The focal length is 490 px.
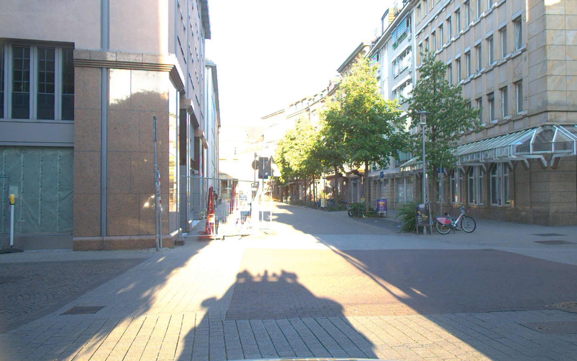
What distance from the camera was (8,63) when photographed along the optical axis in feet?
55.9

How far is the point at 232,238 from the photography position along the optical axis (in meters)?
17.0

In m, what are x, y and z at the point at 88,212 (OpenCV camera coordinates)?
(-5.84, 0.95, 13.81)

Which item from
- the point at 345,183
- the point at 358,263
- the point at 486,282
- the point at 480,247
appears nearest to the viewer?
the point at 486,282

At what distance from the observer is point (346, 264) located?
11.0 metres

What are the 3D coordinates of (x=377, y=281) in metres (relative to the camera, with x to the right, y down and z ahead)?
(1.56, 1.82, 8.97)

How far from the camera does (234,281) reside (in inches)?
359

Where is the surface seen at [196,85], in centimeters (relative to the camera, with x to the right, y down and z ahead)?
(-552, -496, 2757)

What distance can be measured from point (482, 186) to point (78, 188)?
23.0 meters

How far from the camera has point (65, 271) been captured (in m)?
10.3

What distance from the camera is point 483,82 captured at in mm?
27897

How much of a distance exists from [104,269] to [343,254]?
5929 millimetres

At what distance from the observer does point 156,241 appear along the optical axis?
14.2m

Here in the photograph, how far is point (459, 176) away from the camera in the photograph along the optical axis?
104 feet

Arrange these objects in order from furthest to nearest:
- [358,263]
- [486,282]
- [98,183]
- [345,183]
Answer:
[345,183] > [98,183] > [358,263] > [486,282]

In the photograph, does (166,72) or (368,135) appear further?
(368,135)

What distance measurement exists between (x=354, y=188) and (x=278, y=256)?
51.2 m

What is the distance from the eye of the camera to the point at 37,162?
1398 cm

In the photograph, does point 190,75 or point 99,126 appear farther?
point 190,75

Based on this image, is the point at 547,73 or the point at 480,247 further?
the point at 547,73

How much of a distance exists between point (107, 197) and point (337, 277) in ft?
25.6

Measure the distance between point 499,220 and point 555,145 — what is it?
5.08 m

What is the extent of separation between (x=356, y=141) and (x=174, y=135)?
2070cm
